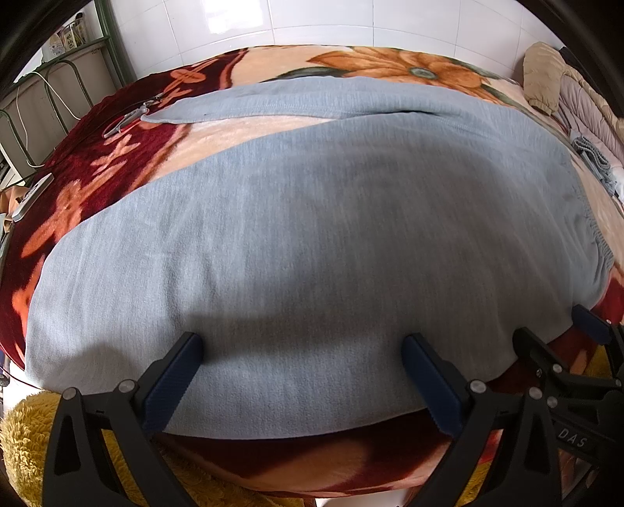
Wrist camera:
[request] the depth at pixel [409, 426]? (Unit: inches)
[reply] Maybe 3.3 in.
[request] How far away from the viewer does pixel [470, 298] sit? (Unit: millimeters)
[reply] 98 mm from the camera.
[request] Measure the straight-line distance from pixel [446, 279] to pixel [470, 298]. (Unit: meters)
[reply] About 0.017 m.
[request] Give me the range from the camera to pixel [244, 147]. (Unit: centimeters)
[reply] Approximately 15.3 cm.
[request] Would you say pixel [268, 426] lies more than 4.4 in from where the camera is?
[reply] No.
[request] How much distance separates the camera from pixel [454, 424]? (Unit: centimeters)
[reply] Looks like 5.1 cm.
